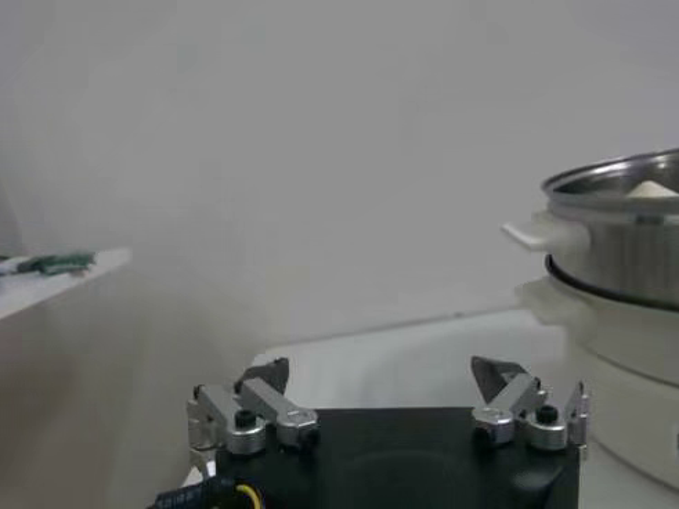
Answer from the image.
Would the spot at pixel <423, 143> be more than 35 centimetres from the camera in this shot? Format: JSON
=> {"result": true}
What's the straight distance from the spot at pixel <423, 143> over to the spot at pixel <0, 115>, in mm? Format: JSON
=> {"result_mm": 616}
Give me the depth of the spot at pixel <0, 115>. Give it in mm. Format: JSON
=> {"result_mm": 678}
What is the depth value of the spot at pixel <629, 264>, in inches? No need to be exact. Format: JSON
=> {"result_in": 11}
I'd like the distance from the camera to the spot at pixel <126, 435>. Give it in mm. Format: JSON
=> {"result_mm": 798}
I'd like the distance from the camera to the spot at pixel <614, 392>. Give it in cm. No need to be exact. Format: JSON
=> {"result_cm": 33}
